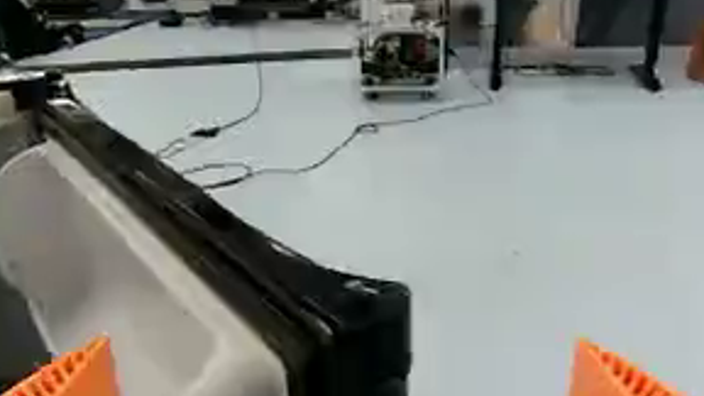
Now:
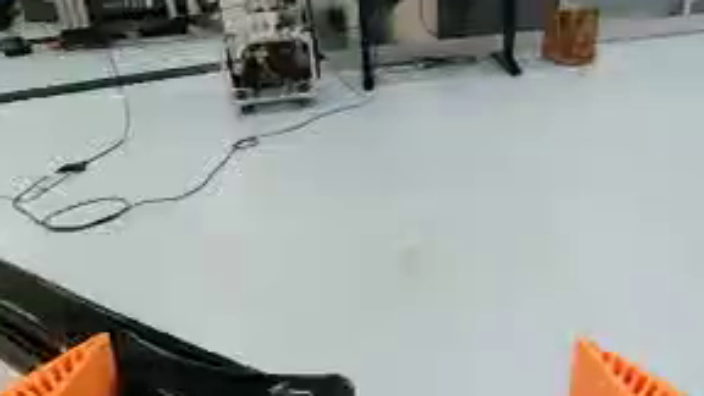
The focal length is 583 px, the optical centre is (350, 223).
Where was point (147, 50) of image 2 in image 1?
[287, 31]
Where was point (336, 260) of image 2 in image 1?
[438, 250]
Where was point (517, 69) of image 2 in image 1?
[657, 85]
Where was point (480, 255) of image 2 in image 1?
[586, 267]
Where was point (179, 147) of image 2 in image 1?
[304, 126]
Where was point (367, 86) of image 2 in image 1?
[494, 86]
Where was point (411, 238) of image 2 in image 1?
[517, 240]
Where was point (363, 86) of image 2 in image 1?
[489, 86]
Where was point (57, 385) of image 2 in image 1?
moved
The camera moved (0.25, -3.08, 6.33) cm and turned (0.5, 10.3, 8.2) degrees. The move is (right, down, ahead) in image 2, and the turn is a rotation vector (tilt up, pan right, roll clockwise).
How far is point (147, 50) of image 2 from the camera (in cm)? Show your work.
Same point in image 1: (287, 31)
Lens distortion: small
With the camera's turn undone = (287, 31) rotated by (-0.5, -10.3, -8.2) degrees = (150, 48)
Parallax in x = 150 - 147 = 3 px, too small to triangulate
Depth by eye ≈ 590.5 cm
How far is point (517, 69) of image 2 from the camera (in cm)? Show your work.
Same point in image 1: (657, 85)
Lens distortion: small
With the camera's turn undone = (657, 85) rotated by (-0.5, -10.3, -8.2) degrees = (513, 68)
Parallax in x = 513 - 517 = -4 px, too small to triangulate
Depth by eye ≈ 368.8 cm
